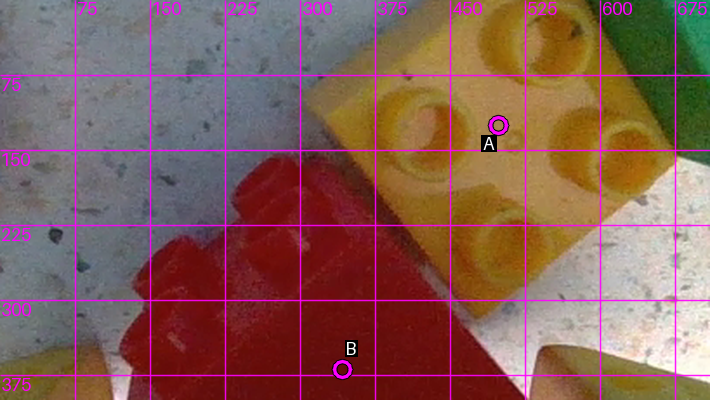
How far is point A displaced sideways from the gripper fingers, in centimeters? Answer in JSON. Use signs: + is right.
{"right_cm": 2.0}
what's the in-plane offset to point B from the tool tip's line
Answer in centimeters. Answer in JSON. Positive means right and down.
{"right_cm": 0.3, "down_cm": -2.2}
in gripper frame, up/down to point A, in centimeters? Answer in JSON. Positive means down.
{"down_cm": -3.9}
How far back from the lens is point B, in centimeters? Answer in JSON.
{"result_cm": 6.7}
